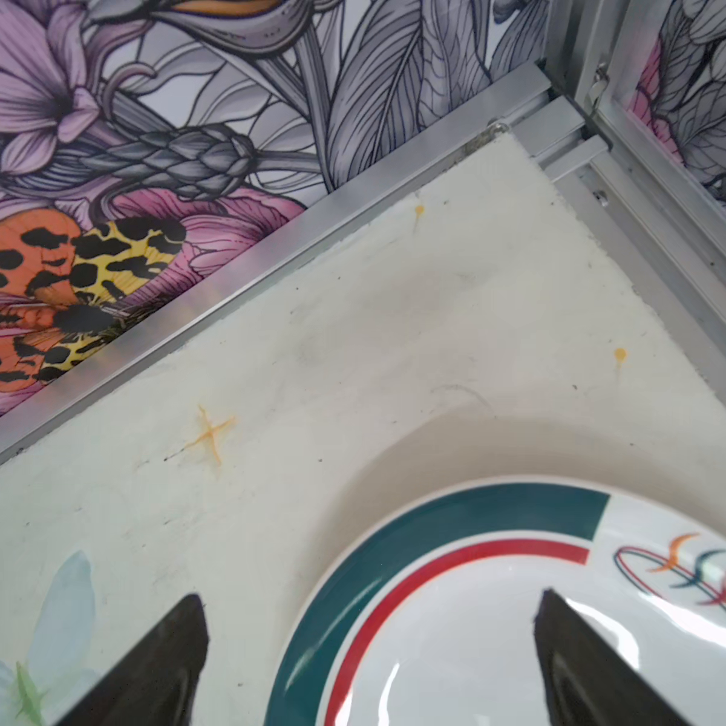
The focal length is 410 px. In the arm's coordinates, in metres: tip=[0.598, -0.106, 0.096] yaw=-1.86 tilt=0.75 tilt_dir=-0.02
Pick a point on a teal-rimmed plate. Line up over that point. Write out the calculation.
Teal-rimmed plate: pixel (491, 629)
Going straight down, the gripper lands at: (414, 564)
Gap right in the picture ≈ 0.028 m
Gap up in the picture ≈ -0.022 m
Picture right, in the arm's axes = (cos(yaw), sin(yaw)) = (cos(-1.86), sin(-1.86)) = (-0.285, -0.958)
Picture up, in the arm's axes = (-sin(yaw), cos(yaw)) = (0.958, -0.285)
Move = gap right × picture right + gap up × picture up = 0.028 × (-0.285, -0.958) + (-0.022) × (0.958, -0.285) = (-0.029, -0.021) m
New position = tip + move = (0.598, -0.106) + (-0.029, -0.021) = (0.569, -0.127) m
Length of the move = √((-0.029)² + (-0.021)²) = 0.036 m
Already lined up (within 0.02 m)? 0.036 ≥ 0.02, so no
